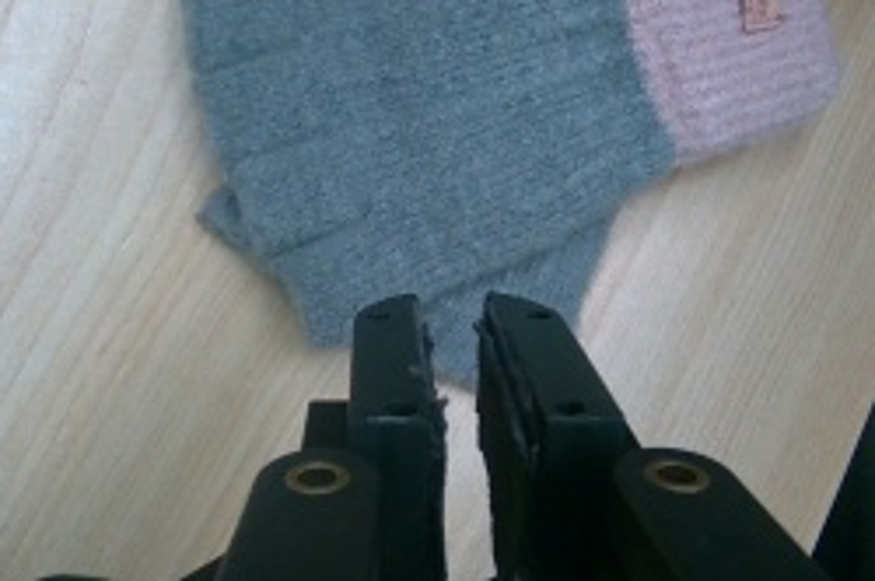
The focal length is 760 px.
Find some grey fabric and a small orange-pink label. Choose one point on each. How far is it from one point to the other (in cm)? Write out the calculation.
Grey fabric: pixel (435, 131), depth ≈ 18.0 cm
Small orange-pink label: pixel (761, 12), depth ≈ 19.7 cm
Gap across the image ≈ 9.3 cm
Depth gap = 19.7 - 18.0 = 1.7 cm
Total distance = √(gap across the image² + depth gap²) = √(9.3² + 1.7²) = 9.5 cm
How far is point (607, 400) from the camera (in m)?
0.086
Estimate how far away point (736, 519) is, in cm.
6.9
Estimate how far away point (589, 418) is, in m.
0.082
